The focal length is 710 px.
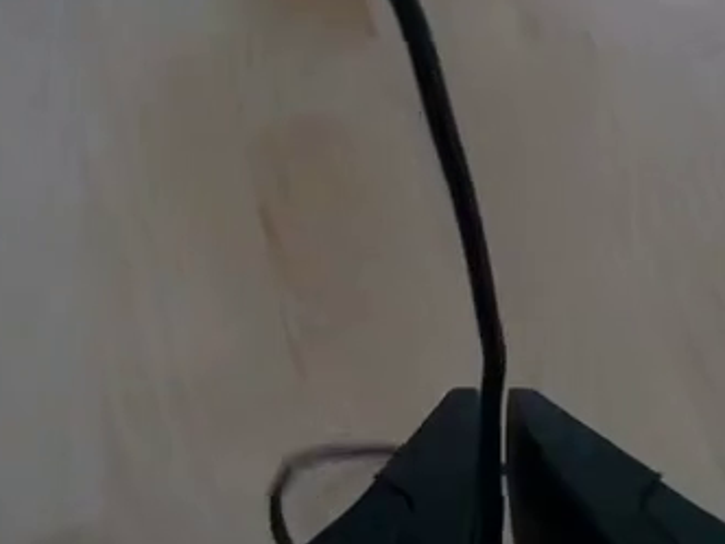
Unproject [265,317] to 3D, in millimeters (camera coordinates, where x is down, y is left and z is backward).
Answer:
(11, 22, -170)

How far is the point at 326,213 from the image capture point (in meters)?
0.18

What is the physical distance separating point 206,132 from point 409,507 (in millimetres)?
151

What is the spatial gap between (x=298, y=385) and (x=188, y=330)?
1.16 inches

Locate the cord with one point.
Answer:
[453,188]

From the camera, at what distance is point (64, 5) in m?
0.22

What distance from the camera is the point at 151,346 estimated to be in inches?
6.62

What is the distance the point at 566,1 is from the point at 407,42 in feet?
0.18

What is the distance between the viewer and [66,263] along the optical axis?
0.18 m

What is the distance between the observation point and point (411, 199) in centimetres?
18.5

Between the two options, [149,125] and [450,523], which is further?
[149,125]

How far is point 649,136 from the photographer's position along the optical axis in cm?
19.2

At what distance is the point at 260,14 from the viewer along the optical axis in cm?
21.8

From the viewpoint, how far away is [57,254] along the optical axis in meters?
0.18

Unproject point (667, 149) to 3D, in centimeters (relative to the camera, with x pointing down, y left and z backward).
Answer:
(-3.4, -8.4, -19.0)

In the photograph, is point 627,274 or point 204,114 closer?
point 627,274

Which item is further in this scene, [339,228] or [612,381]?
[339,228]
